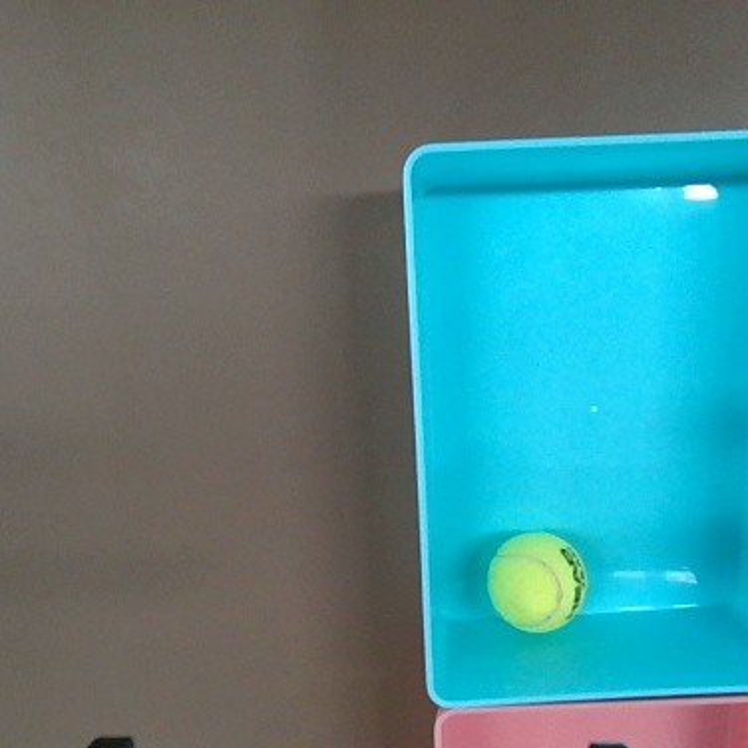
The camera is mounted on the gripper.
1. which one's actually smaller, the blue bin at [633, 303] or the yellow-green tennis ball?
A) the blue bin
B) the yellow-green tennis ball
B
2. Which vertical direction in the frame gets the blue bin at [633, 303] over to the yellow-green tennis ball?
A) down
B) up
A
